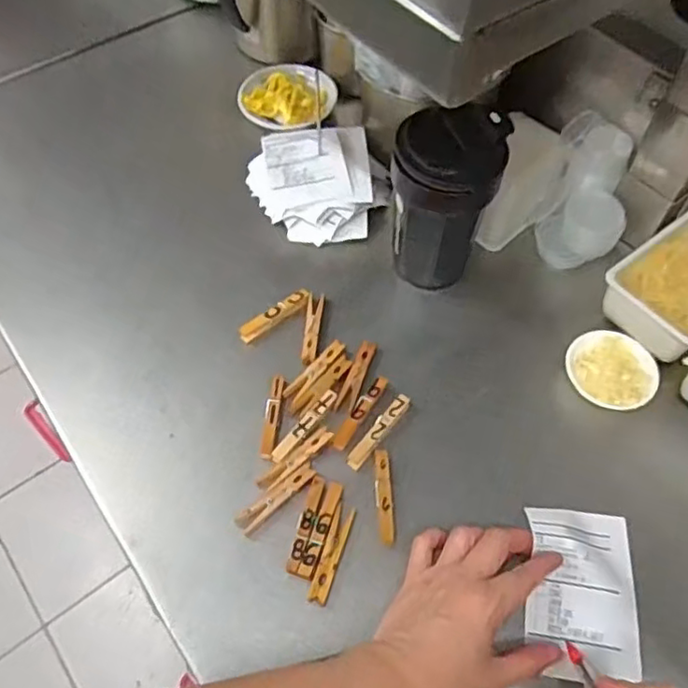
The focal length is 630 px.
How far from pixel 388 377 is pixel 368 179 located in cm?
20.4

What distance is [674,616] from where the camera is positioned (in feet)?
1.529

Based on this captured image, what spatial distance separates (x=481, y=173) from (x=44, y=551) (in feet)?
3.959

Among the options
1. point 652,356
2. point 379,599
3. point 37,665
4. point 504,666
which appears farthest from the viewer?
point 37,665

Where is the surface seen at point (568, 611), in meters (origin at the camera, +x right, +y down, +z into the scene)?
(0.158, 0.189, 0.443)

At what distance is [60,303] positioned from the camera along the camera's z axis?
1.940ft

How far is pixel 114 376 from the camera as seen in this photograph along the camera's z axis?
1.807ft

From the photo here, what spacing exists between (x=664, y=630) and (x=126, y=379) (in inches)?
18.55

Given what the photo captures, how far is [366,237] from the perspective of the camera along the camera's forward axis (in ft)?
2.040

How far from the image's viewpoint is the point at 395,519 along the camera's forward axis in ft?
1.550

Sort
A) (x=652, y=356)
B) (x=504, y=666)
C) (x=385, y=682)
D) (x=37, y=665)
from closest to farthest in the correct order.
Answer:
1. (x=385, y=682)
2. (x=504, y=666)
3. (x=652, y=356)
4. (x=37, y=665)

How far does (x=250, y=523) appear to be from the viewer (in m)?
0.472

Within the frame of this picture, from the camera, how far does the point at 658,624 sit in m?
0.467

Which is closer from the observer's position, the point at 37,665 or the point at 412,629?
the point at 412,629

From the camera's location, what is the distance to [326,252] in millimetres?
620

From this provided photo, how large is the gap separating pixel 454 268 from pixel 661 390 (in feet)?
0.661

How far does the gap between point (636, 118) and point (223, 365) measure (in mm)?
441

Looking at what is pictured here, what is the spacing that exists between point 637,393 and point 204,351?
0.372 m

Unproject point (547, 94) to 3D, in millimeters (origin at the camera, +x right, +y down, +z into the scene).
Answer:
(210, -258, 650)

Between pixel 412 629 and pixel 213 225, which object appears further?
pixel 213 225

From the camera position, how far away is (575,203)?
0.574 meters

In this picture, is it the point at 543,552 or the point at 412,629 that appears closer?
the point at 412,629

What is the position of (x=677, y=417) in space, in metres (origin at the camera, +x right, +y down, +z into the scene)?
(0.271, 0.060, 0.511)
